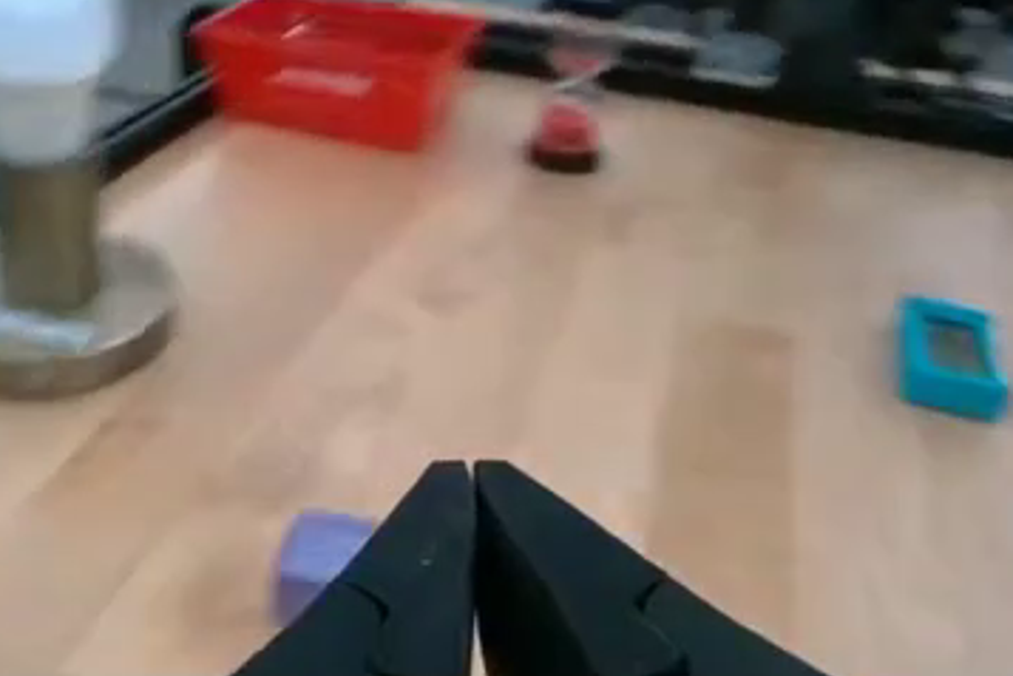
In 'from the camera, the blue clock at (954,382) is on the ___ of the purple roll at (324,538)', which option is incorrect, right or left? left
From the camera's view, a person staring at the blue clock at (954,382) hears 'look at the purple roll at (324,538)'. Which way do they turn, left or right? left
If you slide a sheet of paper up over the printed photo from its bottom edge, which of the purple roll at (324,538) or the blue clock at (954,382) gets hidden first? the purple roll
